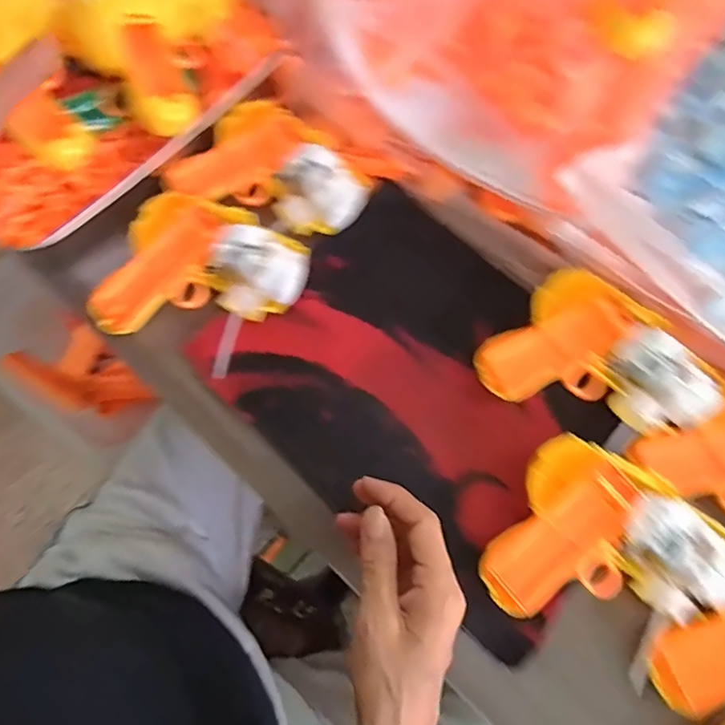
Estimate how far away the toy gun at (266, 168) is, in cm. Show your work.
Edge pixels: (172, 162), (351, 223)
Real size ≈ 16.0 cm
Size in the image = √((351 - 172)² + (223 - 162)²) = 189 px
Focal length ≈ 520 px
Depth = focal length · real size / size in the image = 520 · 16.0 / 189 = 44.0 cm
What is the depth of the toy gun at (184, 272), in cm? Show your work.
Edge pixels: (92, 293), (302, 292)
Real size ≈ 16.4 cm
Size in the image = √((302 - 92)² + (293 - 292)²) = 210 px
Depth = focal length · real size / size in the image = 520 · 16.4 / 210 = 40.6 cm
